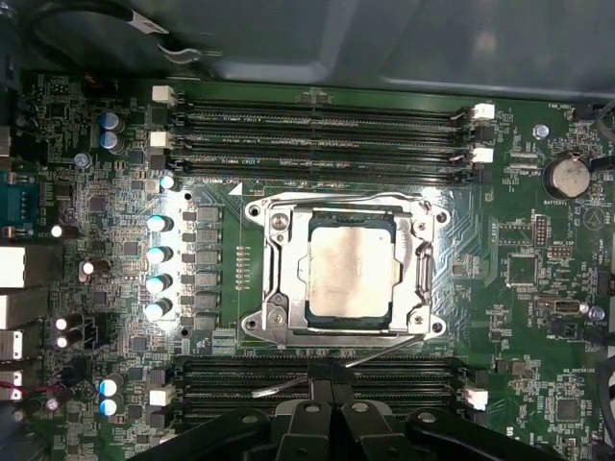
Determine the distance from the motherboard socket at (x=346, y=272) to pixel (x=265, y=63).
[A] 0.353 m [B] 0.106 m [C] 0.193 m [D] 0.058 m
B
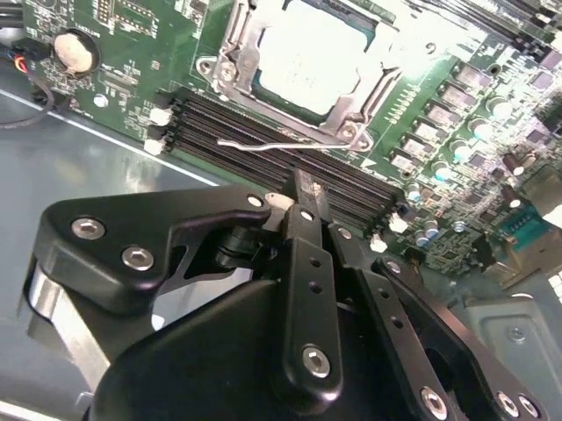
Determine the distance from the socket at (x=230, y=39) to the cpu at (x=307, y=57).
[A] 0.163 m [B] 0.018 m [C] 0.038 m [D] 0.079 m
C
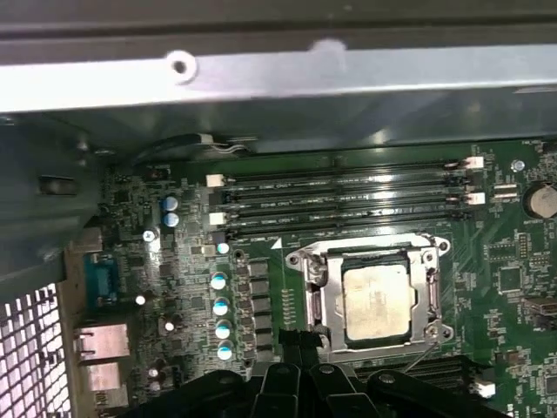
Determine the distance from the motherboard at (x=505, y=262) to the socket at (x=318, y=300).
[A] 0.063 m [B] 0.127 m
B
